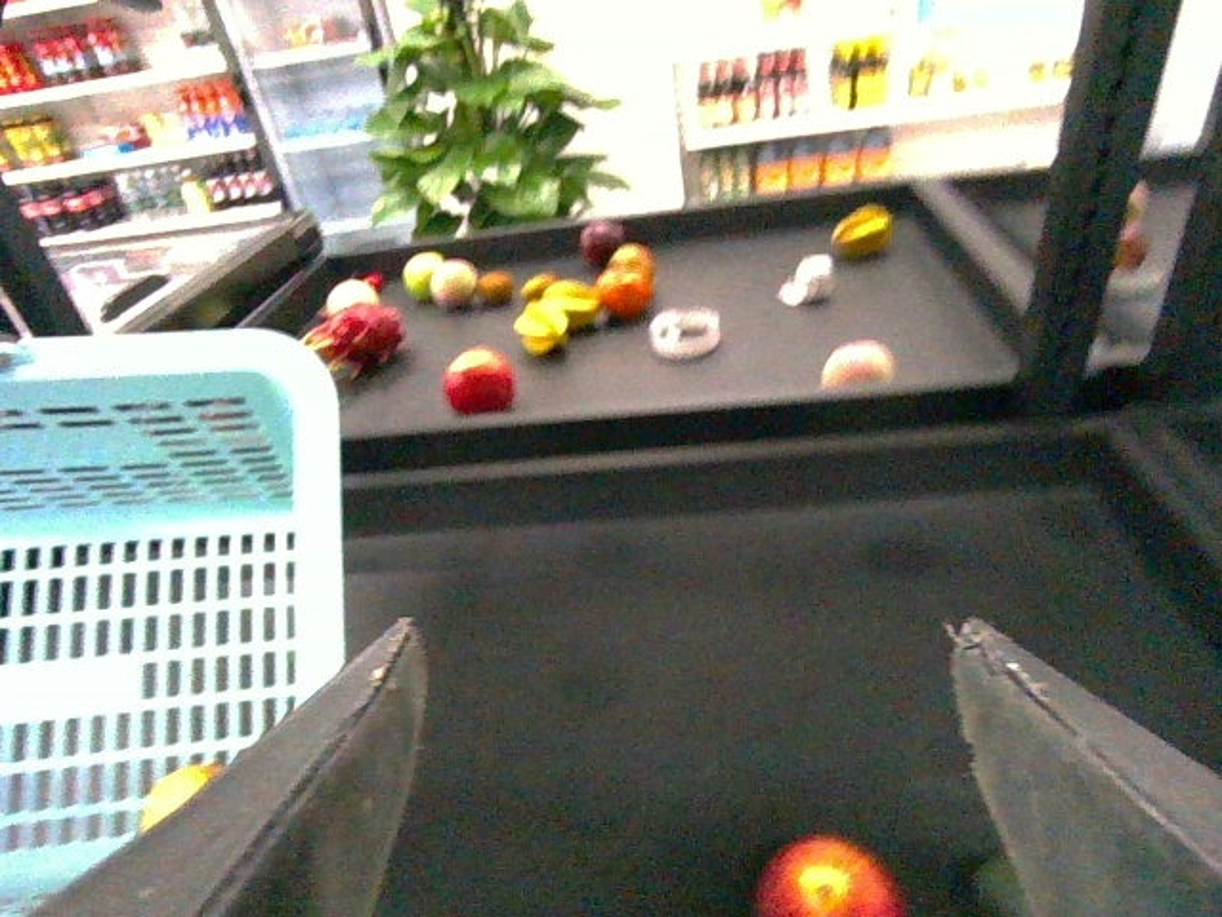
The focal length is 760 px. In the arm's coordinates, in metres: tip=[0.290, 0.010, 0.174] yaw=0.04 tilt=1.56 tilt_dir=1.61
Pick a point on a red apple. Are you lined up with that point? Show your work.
Red apple: pixel (825, 885)
Going straight down, the gripper lands: below the image
Error right in the image ≈ 0.057 m
Error up in the image ≈ 0.167 m
Image right, in the arm's axes = (cos(yaw), sin(yaw)) = (cos(0.04), sin(0.04)) = (0.999, 0.040)
Image up, in the arm's axes = (-sin(yaw), cos(yaw)) = (-0.040, 0.999)
Move = error right × image right + error up × image up = 0.057 × (0.999, 0.040) + 0.167 × (-0.040, 0.999) = (0.050, 0.169) m
Goal = tip + move = (0.290, 0.010) + (0.050, 0.169) = (0.340, 0.179) m
Length of the move = √(0.050² + 0.169²) = 0.176 m
Lined up (within 0.02 m)? 0.176 ≥ 0.02, so no
